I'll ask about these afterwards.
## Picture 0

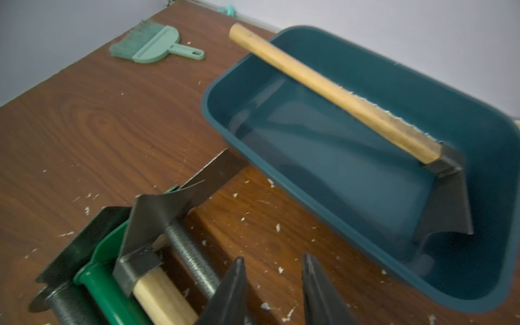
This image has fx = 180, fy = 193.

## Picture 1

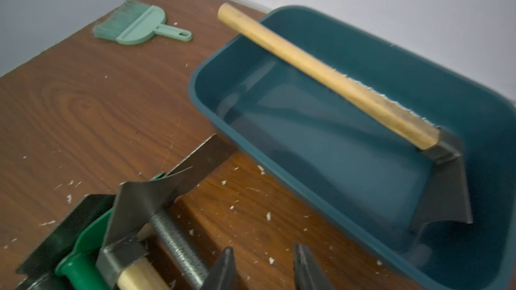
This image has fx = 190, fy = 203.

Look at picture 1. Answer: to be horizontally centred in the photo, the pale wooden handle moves left.
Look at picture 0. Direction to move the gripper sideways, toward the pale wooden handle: right.
